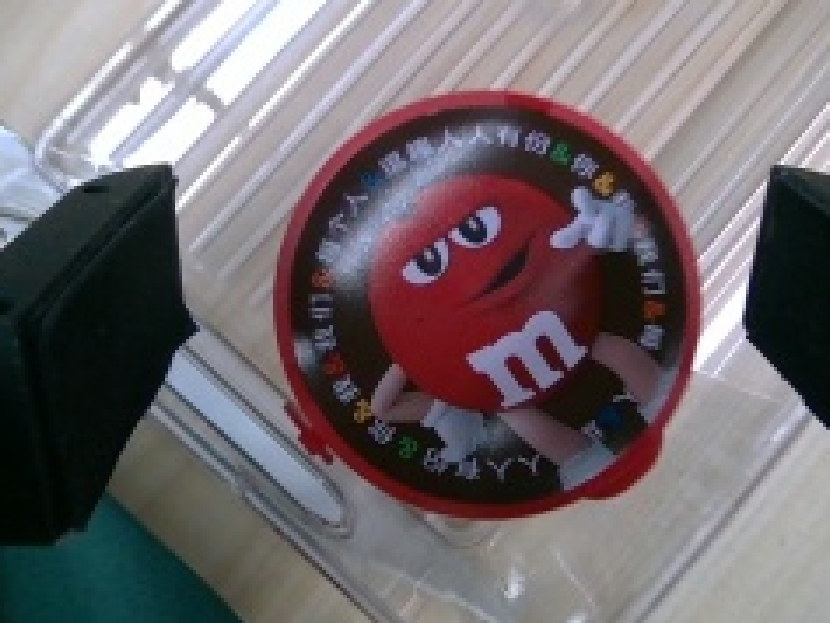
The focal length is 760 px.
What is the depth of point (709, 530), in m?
0.187
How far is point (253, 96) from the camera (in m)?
0.201
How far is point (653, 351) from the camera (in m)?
0.111
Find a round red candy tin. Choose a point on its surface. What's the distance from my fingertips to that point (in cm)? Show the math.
Where the fingertips would meet: at (481, 223), depth ≈ 11.2 cm
Round red candy tin: at (488, 309), depth ≈ 11.2 cm
Ahead = object depth - fingertip depth = 11.2 - 11.2 = 0.0 cm
Right of the fingertips ≈ 0.1 cm
Down from the fingertips ≈ 1.3 cm
Straight-line distance = √(ahead² + right² + down²) = √(0.0² + 0.1² + 1.3²) = 1.3 cm
